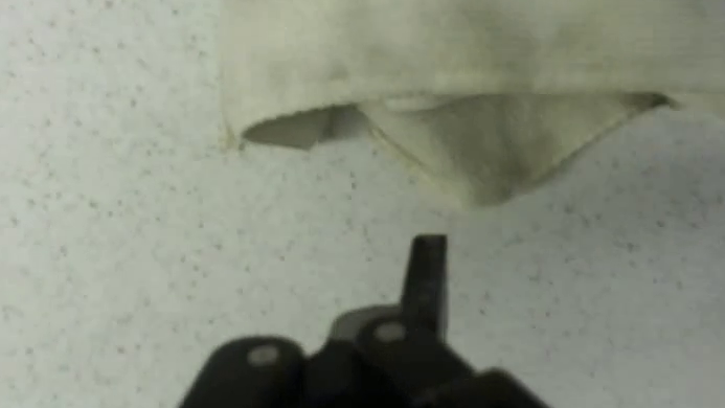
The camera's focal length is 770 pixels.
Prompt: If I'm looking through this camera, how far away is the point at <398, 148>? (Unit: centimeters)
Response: 25.7

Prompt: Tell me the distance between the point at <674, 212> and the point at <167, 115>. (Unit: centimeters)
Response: 18.9

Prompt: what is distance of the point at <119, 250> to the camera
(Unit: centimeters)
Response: 29.1

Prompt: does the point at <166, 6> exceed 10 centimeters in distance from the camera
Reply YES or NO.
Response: YES.

